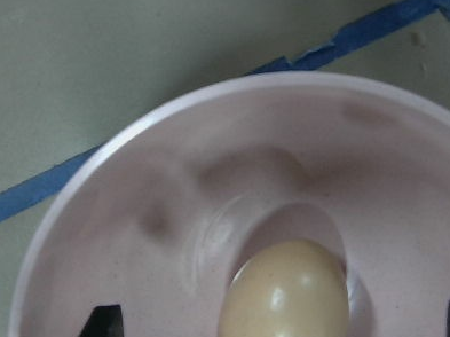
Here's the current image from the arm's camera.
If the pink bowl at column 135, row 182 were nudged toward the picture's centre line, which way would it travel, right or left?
Right.
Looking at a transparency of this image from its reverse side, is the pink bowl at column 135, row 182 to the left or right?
Right.
